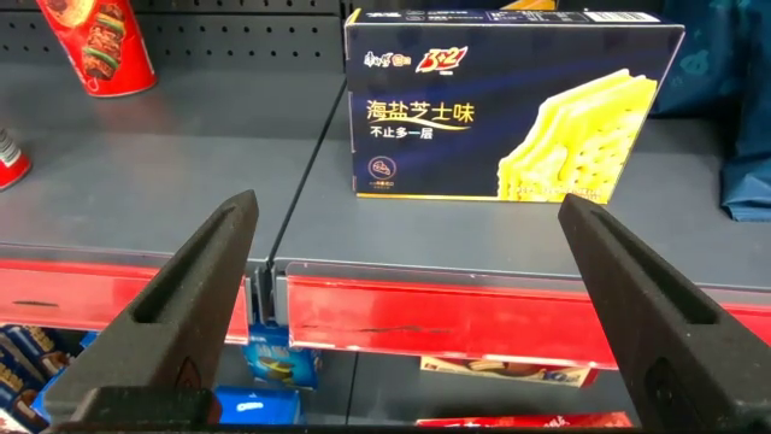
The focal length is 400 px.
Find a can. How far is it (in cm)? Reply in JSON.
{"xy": [94, 25], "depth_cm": 34.7}
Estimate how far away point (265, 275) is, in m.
0.224
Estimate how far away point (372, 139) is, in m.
0.235
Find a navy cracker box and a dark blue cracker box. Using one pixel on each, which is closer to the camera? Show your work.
Navy cracker box: pixel (501, 97), depth ≈ 21.4 cm
Dark blue cracker box: pixel (284, 365), depth ≈ 54.4 cm
Compare the depths: 21.4 < 54.4
Answer: navy cracker box
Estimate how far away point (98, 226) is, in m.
0.243
